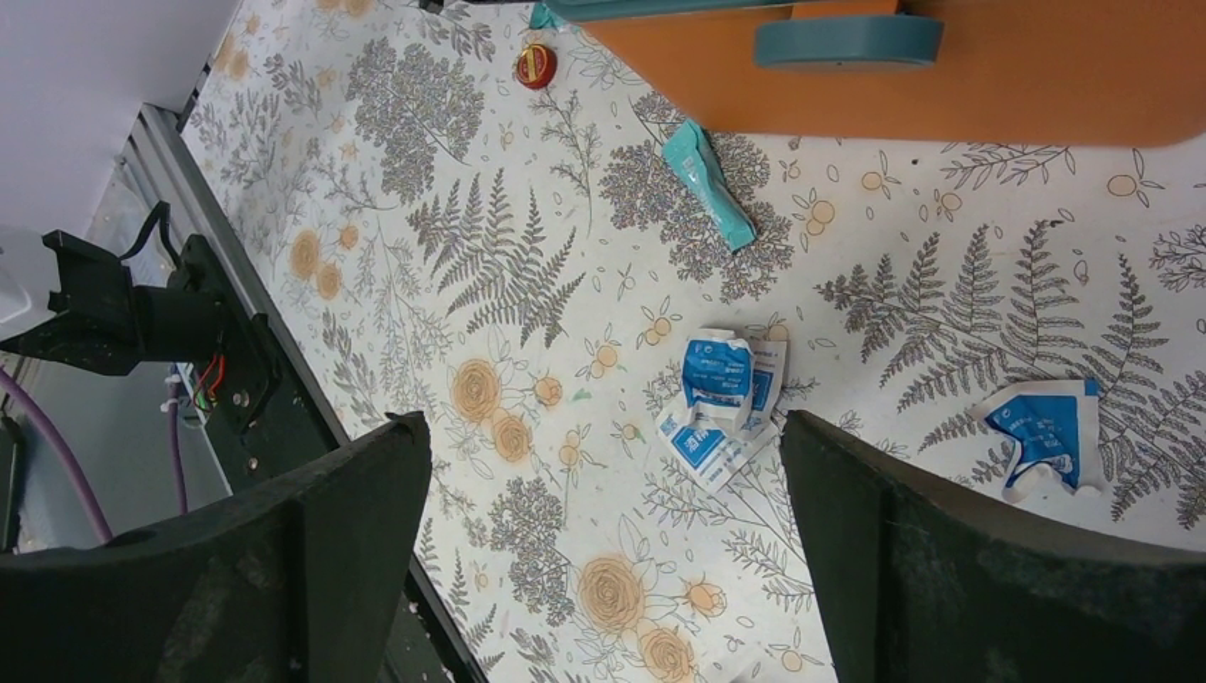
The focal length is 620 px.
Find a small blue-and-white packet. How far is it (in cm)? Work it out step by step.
Position in the image: (1040, 411)
Edges: (1032, 382), (1042, 478)
Size in the image = √((1042 - 1032)² + (478 - 382)²) = 97 px
Physical size ≈ 3.7 cm
Distance from the camera = focal length × physical size / size in the image = 620 × 3.7 / 97 = 23.6 cm
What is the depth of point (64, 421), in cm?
72.4
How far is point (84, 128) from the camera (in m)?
0.651
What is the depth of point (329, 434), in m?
0.465
